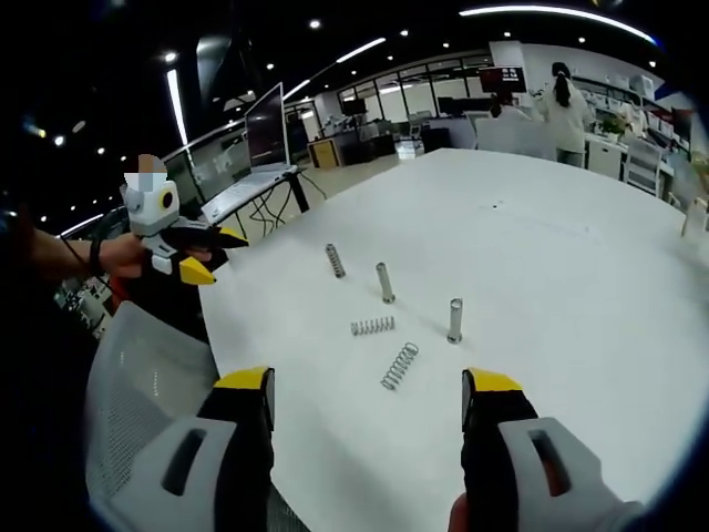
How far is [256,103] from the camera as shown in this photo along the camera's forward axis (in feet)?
1.788

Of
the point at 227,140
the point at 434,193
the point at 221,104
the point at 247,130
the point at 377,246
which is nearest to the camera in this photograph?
the point at 377,246

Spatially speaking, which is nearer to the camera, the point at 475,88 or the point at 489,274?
the point at 489,274

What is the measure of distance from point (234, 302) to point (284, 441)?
30.2 centimetres

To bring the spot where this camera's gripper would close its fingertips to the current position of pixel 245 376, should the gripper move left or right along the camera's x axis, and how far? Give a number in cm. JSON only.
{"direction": "left", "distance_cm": 5.9}

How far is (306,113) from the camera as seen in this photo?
15.975 ft

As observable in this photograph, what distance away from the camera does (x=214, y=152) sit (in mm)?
4376

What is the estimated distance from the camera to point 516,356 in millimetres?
194

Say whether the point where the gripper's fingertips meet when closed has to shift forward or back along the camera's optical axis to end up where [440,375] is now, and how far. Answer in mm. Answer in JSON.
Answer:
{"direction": "forward", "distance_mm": 83}

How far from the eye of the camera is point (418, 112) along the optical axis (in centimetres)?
457.2

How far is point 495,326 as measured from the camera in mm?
231

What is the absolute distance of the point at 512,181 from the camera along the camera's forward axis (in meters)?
0.542

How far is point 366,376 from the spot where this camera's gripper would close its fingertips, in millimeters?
115

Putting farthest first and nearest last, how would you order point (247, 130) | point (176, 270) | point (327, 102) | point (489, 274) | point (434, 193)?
point (327, 102)
point (247, 130)
point (434, 193)
point (489, 274)
point (176, 270)

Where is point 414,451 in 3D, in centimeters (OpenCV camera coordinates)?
(4.4, 15.6, 15.4)

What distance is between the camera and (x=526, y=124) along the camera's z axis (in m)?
0.817

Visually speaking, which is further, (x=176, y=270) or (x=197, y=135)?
(x=197, y=135)

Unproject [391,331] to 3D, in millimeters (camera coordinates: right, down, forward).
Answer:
(33, 72, 269)

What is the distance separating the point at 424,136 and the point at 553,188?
4.381m

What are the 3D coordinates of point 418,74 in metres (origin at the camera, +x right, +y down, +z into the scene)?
(1.326, -4.773, 4.119)

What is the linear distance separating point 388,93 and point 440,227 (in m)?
6.012

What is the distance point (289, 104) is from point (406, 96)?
291.5 centimetres

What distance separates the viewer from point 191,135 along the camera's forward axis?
3831 mm

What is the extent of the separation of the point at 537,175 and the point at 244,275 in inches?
34.75

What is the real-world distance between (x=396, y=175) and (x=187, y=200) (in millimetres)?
5880

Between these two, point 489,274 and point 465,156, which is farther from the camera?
point 465,156

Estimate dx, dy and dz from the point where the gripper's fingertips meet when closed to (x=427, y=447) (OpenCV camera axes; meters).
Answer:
(0.050, 0.090, 0.029)
